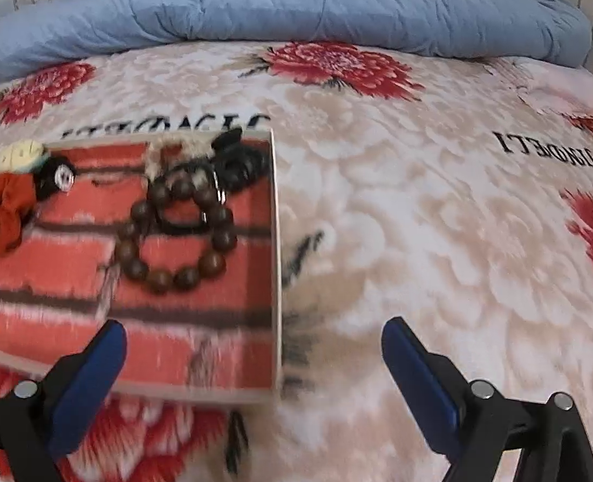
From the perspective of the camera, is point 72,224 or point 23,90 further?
point 23,90

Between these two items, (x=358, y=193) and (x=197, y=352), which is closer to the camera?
(x=197, y=352)

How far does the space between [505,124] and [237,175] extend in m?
0.431

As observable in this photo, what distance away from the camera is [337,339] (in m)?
0.206

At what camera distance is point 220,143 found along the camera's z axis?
26.3cm

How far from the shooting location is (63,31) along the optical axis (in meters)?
0.482

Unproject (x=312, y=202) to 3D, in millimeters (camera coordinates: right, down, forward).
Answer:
(14, -33, 284)

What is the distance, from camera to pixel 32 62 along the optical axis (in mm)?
496

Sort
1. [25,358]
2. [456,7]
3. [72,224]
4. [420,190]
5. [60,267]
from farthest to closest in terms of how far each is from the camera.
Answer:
[456,7]
[420,190]
[72,224]
[60,267]
[25,358]

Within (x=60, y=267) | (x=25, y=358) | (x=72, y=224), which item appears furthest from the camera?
(x=72, y=224)

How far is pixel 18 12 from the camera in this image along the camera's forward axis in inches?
20.26

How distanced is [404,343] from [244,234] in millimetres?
176

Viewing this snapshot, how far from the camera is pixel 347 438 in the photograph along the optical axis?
166 mm

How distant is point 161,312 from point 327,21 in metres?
0.602

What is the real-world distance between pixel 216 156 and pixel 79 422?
0.774ft

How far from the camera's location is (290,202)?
0.285 metres

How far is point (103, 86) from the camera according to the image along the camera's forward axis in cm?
43.3

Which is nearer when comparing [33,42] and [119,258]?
[119,258]

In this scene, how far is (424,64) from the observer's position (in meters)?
0.559

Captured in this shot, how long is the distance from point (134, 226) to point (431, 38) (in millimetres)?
667

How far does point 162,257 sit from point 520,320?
281mm

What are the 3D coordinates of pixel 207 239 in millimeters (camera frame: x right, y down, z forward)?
(-68, -1, 247)

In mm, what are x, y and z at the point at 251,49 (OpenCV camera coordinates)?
(-76, -357, 544)
